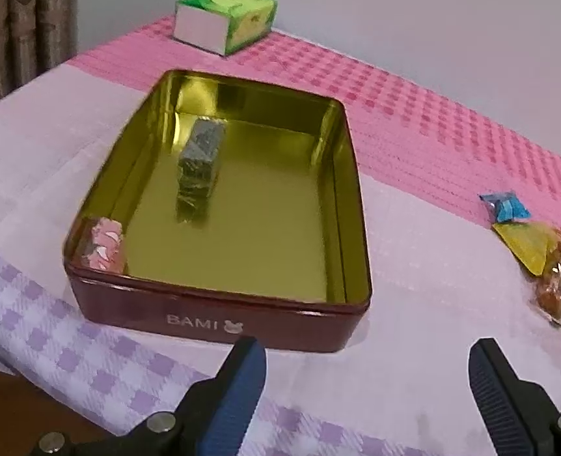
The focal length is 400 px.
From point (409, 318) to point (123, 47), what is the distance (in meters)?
0.483

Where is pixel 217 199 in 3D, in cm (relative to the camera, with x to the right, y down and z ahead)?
(-5.1, -2.2, 31.8)

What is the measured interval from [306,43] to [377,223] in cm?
39.6

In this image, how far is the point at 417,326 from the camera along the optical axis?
0.267 metres

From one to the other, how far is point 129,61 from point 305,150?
0.265 m

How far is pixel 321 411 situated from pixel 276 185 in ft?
0.631

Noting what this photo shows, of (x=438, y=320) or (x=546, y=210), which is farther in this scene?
(x=546, y=210)

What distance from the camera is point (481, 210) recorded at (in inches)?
15.04

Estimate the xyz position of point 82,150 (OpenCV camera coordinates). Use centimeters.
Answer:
(-18.2, -6.8, 32.5)

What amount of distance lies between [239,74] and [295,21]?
0.208 m

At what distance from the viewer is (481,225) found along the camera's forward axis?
1.196 ft

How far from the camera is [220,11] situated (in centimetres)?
46.4

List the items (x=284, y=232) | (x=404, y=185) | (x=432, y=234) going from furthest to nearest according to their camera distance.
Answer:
(x=404, y=185)
(x=432, y=234)
(x=284, y=232)

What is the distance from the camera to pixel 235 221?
0.305 m

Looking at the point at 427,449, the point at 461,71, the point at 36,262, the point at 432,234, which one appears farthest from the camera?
the point at 461,71

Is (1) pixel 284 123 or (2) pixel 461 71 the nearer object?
(1) pixel 284 123

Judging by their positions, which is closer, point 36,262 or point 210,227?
point 36,262

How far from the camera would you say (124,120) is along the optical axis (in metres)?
0.366

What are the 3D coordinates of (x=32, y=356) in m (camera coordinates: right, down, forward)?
(-0.152, 0.073, 0.197)

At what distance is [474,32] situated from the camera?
0.496m

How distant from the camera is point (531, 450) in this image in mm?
58

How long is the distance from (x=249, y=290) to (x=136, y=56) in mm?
369

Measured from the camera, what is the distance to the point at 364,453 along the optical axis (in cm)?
19.7
